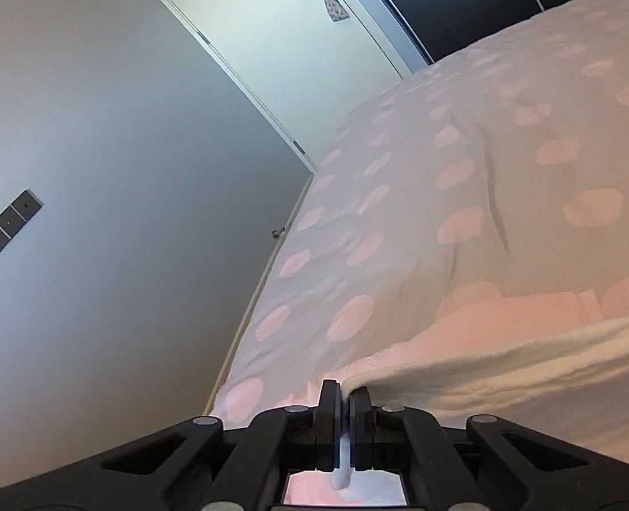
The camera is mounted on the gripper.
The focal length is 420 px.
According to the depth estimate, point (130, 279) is 142 cm from the camera.
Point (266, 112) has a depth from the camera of 241 cm.
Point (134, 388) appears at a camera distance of 128 cm.
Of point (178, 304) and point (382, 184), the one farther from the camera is point (178, 304).
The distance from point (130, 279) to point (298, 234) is 85 cm.
